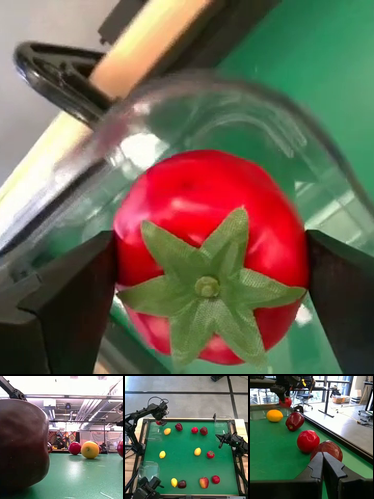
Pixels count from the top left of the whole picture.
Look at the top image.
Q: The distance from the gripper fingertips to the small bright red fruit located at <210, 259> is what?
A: It's 0.022 m.
